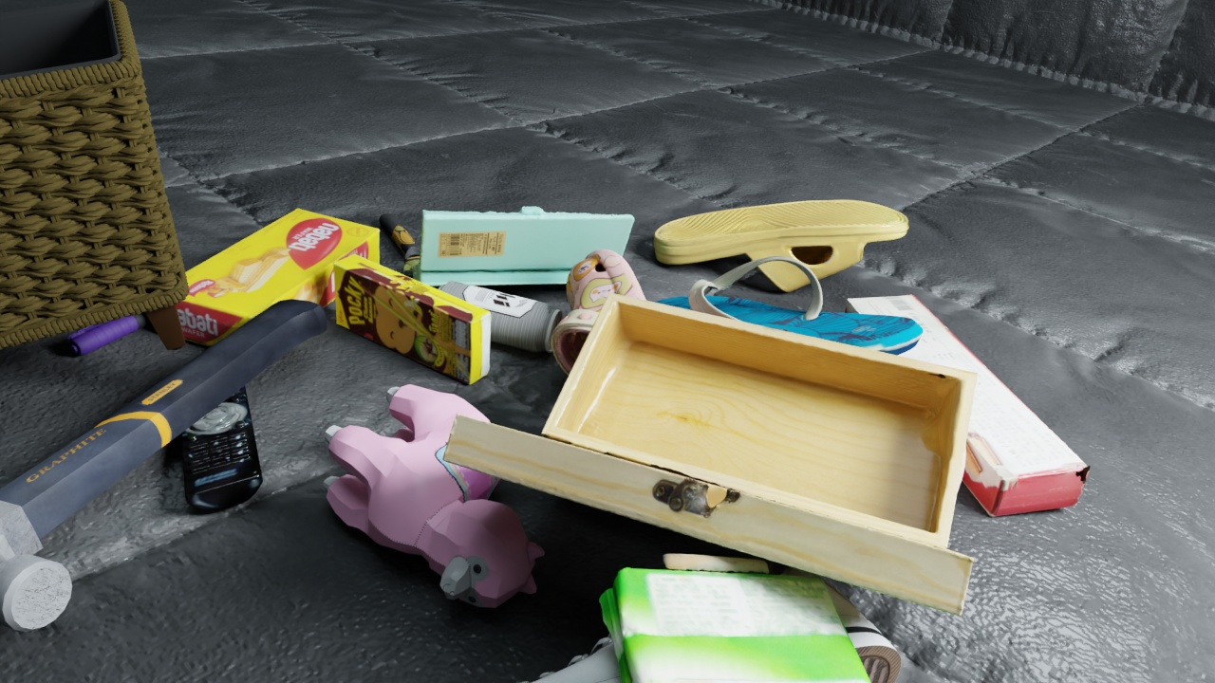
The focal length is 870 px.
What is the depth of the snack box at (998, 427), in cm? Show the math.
Opposite edges: (849, 298), (1060, 509)
Real span across the line of sight ≈ 25.5 cm
Apparent span = √((1060 − 849)² + (509 − 298)²) = 298 px
Depth = focal length × real span / apparent span = 870 × 25.5 / 298 = 74.4 cm
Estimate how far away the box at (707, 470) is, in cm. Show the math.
Opposite edges: (455, 423), (970, 571)
Real span across the line of sight ≈ 31.1 cm
Apparent span = √((970 − 455)² + (571 − 423)²) = 536 px
Depth = focal length × real span / apparent span = 870 × 31.1 / 536 = 50.5 cm
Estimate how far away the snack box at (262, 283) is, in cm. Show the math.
Opposite edges: (184, 335), (376, 228)
Real span across the line of sight ≈ 19.5 cm
Apparent span = √((376 − 184)² + (335 − 228)²) = 220 px
Depth = focal length × real span / apparent span = 870 × 19.5 / 220 = 77.1 cm
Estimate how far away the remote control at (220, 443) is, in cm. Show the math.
Opposite edges: (244, 389), (196, 512)
Real span across the line of sight ≈ 9.1 cm
Apparent span = √((244 − 196)² + (512 − 389)²) = 132 px
Depth = focal length × real span / apparent span = 870 × 9.1 / 132 = 60.0 cm
